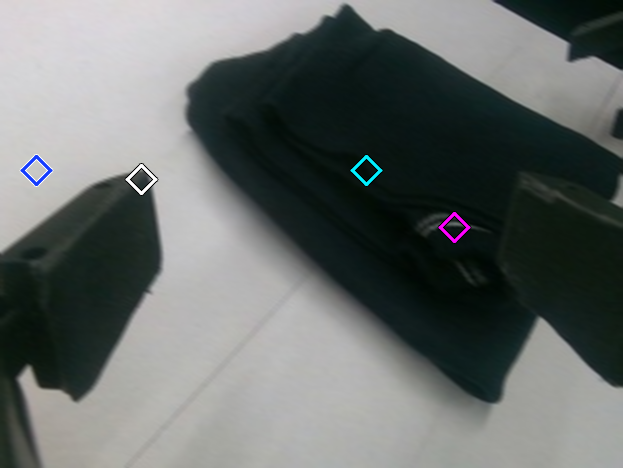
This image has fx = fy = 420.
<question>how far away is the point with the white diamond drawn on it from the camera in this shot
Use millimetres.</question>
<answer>Looks like 91 millimetres.</answer>
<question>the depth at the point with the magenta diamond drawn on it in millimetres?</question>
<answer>It's roughly 189 millimetres from the lens.</answer>
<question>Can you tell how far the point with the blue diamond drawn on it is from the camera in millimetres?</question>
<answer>The point with the blue diamond drawn on it sits about 226 millimetres away.</answer>
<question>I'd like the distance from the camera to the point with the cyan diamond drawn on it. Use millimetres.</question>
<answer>Roughly 224 millimetres from the viewpoint.</answer>
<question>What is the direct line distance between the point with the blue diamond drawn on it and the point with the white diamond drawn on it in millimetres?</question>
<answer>Looks like 177 millimetres.</answer>
